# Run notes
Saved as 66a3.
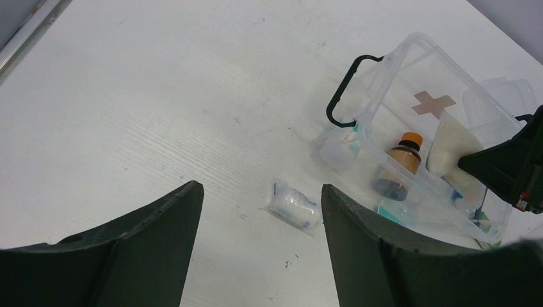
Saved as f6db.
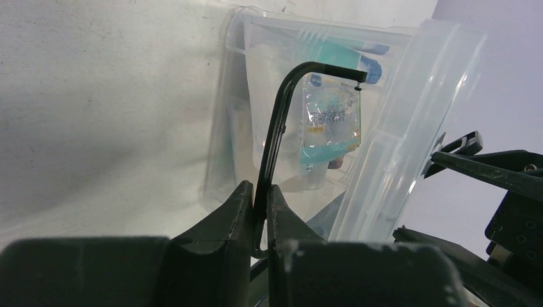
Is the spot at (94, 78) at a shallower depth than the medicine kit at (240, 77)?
yes
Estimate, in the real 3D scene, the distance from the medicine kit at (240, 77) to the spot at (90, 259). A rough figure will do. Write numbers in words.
eighteen centimetres
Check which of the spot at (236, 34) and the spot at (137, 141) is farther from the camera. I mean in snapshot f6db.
the spot at (236, 34)
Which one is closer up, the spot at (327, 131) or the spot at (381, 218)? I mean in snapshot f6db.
the spot at (381, 218)
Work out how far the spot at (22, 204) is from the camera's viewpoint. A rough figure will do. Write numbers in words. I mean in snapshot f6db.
twelve centimetres
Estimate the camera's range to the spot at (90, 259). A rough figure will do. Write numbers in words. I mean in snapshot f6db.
three centimetres
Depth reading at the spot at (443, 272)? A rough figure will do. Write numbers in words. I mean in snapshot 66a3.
five centimetres
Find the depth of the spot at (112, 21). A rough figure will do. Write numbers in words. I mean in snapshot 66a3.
thirty-two centimetres
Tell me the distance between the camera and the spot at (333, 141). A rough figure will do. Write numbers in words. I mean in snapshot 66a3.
thirty-eight centimetres
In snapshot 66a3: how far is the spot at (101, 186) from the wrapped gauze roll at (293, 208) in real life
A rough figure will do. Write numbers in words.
twenty-one centimetres
